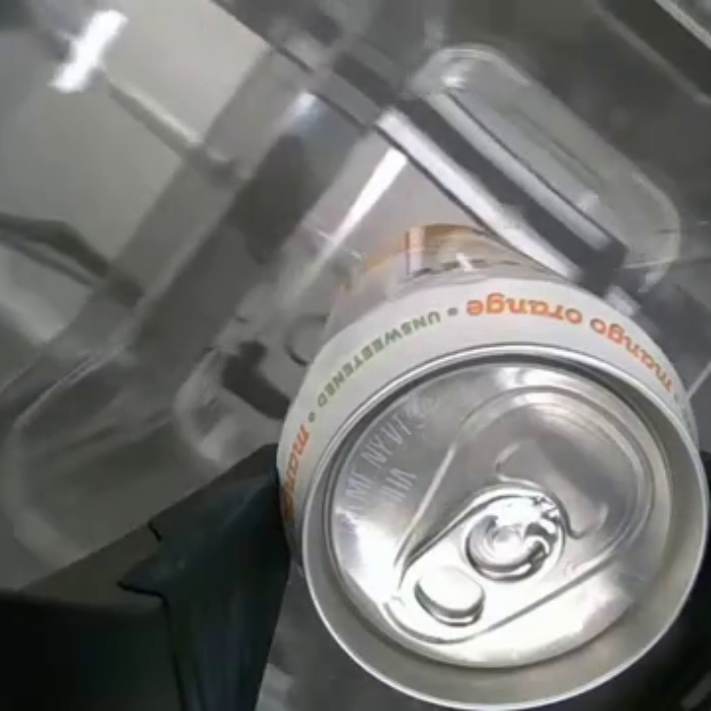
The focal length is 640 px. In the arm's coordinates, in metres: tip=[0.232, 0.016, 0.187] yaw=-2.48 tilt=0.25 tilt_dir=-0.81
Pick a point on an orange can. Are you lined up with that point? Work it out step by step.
Orange can: pixel (488, 484)
Spot straight below the gripper: (488, 466)
Gap right in the image ≈ -0.001 m
Gap up in the image ≈ 0.005 m (measured in the arm's xy plane; from this camera angle, the point appears below the landing spot)
Image right, in the arm's axes = (cos(yaw), sin(yaw)) = (cos(-2.48), sin(-2.48)) = (-0.789, -0.614)
Image up, in the arm's axes = (-sin(yaw), cos(yaw)) = (0.614, -0.789)
Move = gap right · image right + gap up · image up = -0.001 · (-0.789, -0.614) + 0.005 · (0.614, -0.789) = (0.004, -0.003) m
Target = tip + move = (0.232, 0.016) + (0.004, -0.003) = (0.236, 0.013) m
Length of the move = √(0.004² + (-0.003)²) = 0.005 m
Lined up (within 0.02 m)? 0.005 < 0.02, so yes
